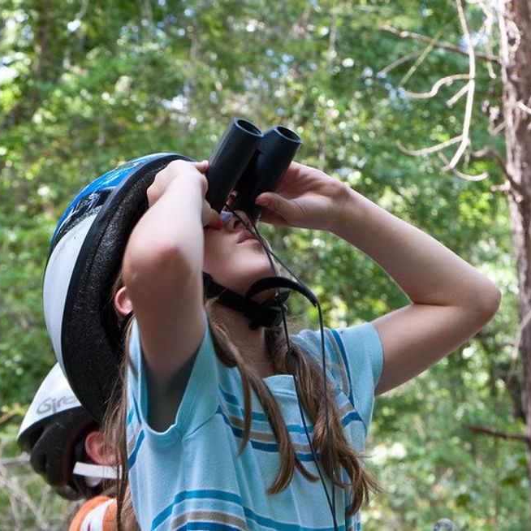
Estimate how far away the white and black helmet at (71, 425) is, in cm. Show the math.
Edges: (38, 386), (110, 494)
Actual span ~ 38.1 cm
Span in the image = sqrt((110 - 38)**2 + (494 - 386)**2) = 130 px
Focal length ~ 1050 px
Distance from the camera = focal length * actual span / span in the image = 1050 * 38.1 / 130 = 307.7 cm
